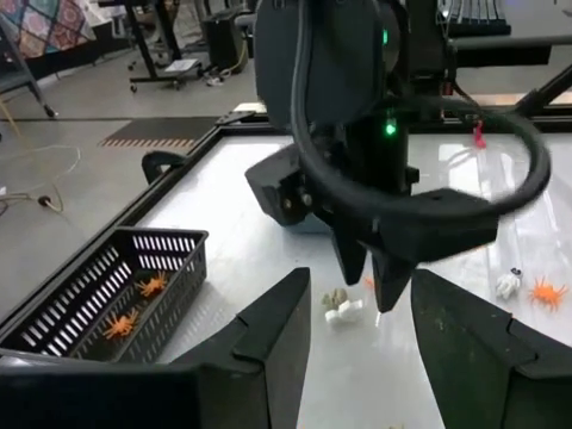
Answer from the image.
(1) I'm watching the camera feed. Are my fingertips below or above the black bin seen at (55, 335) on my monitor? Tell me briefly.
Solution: The fingertips appear above the black bin seen at (55, 335) in the picture.
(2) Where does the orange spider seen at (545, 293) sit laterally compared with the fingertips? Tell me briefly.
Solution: My estimate is 0.180 meters to the right.
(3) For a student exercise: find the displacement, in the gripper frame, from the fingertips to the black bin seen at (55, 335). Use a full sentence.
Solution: You'd move 0.247 meters to the left, 0.154 meters down and 0.180 meters forward.
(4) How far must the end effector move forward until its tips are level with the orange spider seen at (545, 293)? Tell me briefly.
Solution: The orange spider seen at (545, 293) is 0.198 meters ahead.
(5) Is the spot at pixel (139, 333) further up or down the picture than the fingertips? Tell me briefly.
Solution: In the picture, the spot at pixel (139, 333) appears further down.
